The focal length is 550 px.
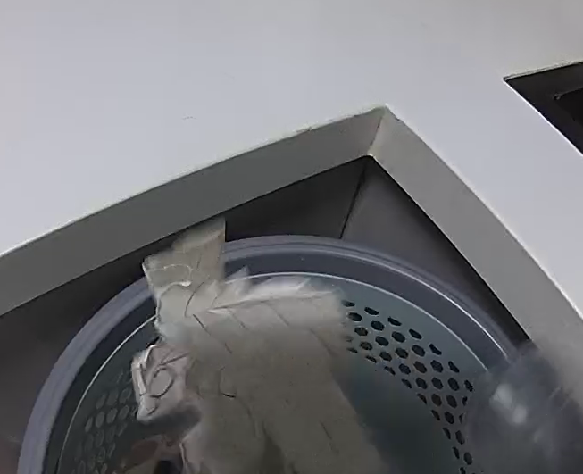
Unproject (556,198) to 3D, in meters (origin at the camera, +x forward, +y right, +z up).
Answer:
(0.252, 0.132, 0.024)

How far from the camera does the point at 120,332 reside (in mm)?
254

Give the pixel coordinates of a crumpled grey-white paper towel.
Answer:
[266,378]

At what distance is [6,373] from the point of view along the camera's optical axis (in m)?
0.267

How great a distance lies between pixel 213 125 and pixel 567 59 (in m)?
0.274

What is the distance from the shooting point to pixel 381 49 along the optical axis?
0.996 feet

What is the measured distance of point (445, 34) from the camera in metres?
0.331

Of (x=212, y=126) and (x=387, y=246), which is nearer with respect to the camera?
(x=212, y=126)

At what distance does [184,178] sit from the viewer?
0.732ft

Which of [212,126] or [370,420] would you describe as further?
[370,420]

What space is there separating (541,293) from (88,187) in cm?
19.8

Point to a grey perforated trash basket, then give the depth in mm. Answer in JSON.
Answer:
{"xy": [434, 357], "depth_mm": 308}

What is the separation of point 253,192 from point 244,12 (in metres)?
0.124

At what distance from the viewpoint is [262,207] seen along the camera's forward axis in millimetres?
288

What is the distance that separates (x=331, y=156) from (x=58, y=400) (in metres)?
0.177

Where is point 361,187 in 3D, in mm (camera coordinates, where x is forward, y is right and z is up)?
(346, 44, 32)

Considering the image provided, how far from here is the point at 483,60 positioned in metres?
0.319

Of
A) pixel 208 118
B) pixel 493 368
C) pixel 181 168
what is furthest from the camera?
pixel 493 368

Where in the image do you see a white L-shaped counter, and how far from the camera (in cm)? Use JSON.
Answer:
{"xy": [34, 102], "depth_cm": 24.0}

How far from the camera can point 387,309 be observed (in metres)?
0.307
